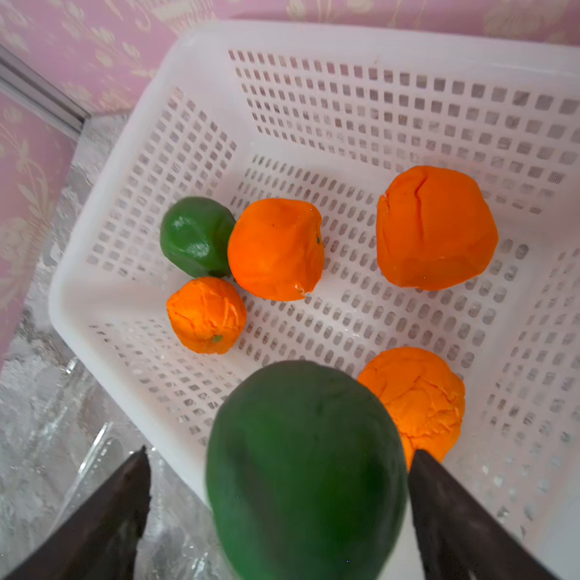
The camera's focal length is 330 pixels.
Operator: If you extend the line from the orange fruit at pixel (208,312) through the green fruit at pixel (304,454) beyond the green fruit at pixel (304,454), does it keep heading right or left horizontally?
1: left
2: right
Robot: 2: right
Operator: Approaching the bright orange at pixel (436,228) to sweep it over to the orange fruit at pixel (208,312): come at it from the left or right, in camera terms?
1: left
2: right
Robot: 2: right
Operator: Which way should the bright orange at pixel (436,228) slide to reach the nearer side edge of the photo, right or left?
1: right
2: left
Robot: 1: right
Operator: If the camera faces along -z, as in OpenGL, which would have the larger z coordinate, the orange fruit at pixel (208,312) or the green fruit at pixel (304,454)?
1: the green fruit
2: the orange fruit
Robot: 1: the green fruit
